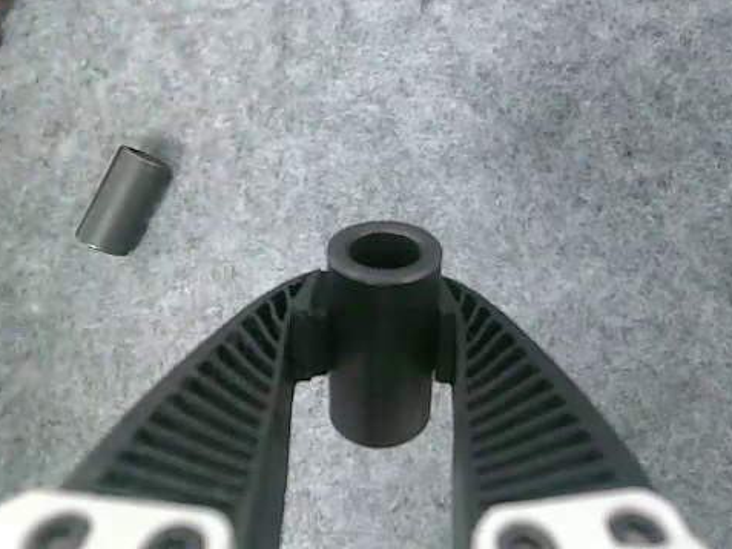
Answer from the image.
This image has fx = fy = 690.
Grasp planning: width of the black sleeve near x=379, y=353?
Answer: 2.0 cm
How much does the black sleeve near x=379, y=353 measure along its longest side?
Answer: 4.2 cm
